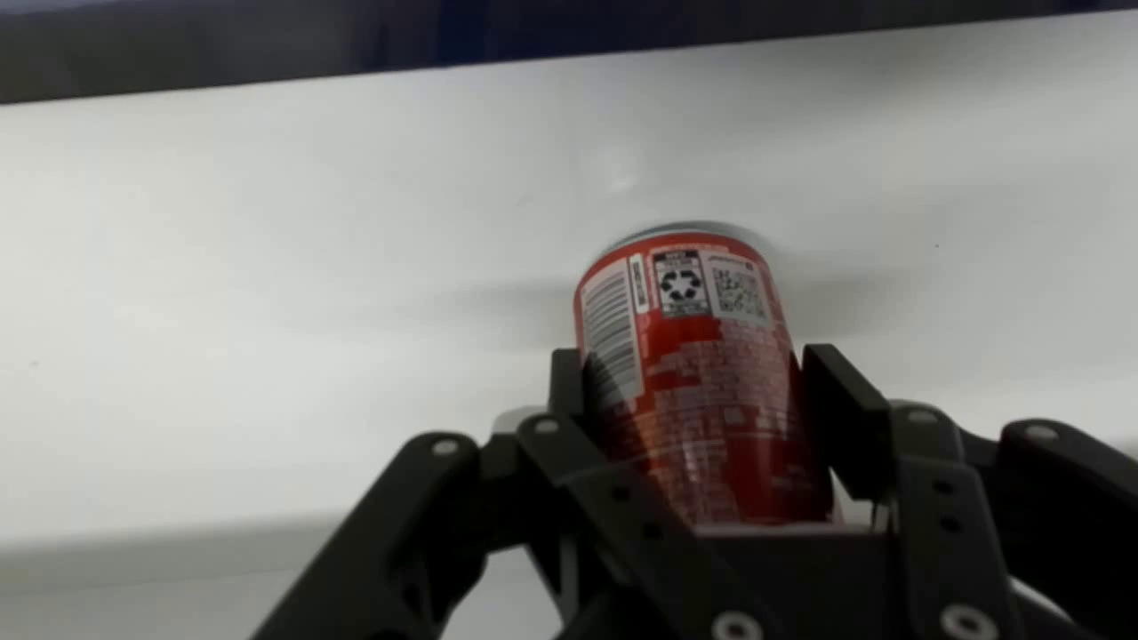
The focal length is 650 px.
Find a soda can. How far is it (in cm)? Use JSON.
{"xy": [693, 355], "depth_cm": 14.5}
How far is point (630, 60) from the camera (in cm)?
13.6
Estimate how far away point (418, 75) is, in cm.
13.6
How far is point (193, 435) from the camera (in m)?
0.24
